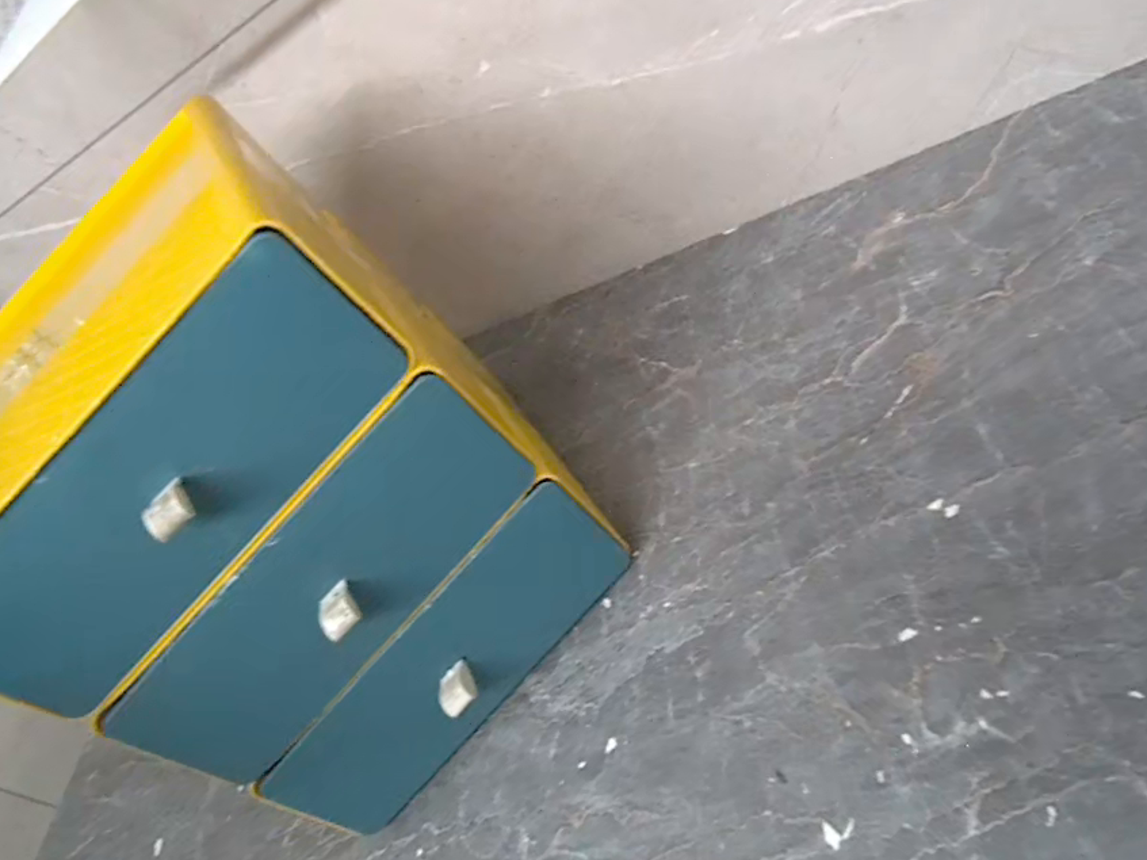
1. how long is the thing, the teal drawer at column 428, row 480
I'd say 17.4 cm.
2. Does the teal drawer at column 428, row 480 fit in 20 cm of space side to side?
Yes.
